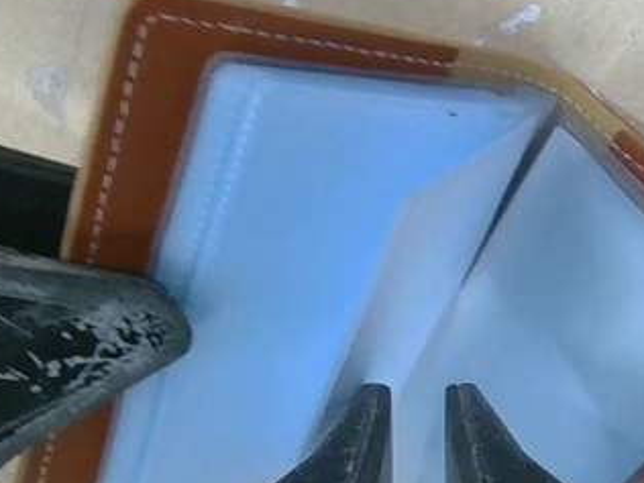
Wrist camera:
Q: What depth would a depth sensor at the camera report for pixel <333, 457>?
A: 4.2 inches
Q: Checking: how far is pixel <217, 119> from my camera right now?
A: 5.1 inches
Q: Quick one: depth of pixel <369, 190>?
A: 5.7 inches
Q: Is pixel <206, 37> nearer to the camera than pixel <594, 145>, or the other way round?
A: Pixel <206, 37>
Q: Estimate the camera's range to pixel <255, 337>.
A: 6.0 inches
